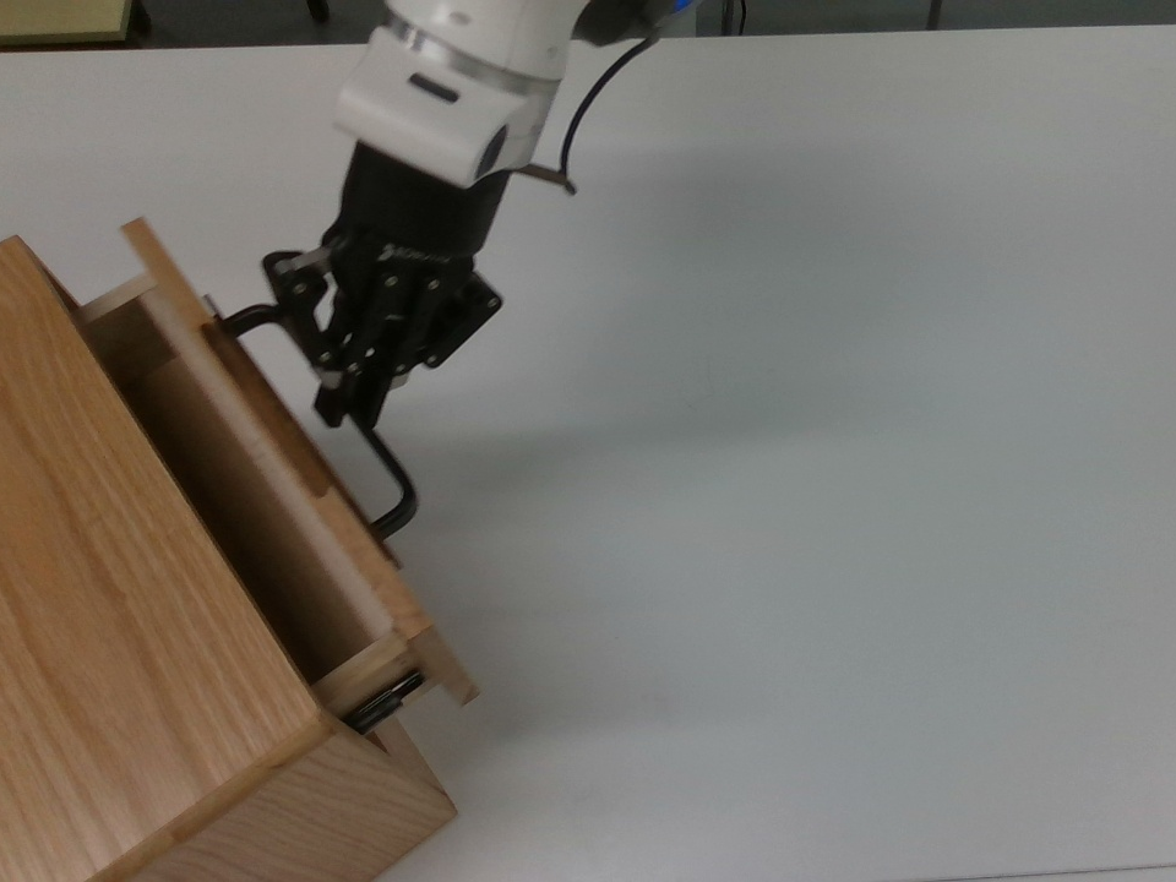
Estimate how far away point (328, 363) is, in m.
0.575
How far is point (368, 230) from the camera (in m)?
0.534
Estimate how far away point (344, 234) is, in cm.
54.2
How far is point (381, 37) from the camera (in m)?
0.485
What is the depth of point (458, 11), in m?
0.480
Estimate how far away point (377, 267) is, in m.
0.557
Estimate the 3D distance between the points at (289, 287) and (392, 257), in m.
0.054
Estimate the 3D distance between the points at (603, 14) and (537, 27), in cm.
11.2
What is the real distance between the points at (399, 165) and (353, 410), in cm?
16.8
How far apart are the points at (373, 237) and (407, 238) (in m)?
0.024
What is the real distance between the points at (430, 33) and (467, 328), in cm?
18.0
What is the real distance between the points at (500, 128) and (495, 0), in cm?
5.5
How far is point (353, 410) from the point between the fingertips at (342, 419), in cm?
0.8
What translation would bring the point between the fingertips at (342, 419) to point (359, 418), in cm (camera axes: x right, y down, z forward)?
1.0, -0.1, 0.1
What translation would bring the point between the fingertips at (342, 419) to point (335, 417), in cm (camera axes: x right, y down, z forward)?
0.2, -0.1, -1.8
